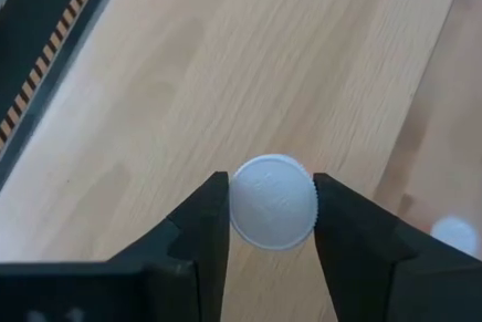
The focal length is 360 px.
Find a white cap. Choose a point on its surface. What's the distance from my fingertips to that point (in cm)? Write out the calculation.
Where the fingertips would meet: at (271, 188), depth ≈ 11.0 cm
White cap: at (273, 190), depth ≈ 9.9 cm
Forward = object depth - fingertip depth = 9.9 - 11.0 = -1.1 cm
Right of the fingertips ≈ -0.1 cm
Down from the fingertips ≈ -0.1 cm
Straight-line distance = √(forward² + right² + down²) = √((-1.1)² + (-0.1)² + (-0.1)²) = 1.1 cm
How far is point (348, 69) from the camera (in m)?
0.17
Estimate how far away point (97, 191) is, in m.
0.20
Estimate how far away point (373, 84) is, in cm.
16.8
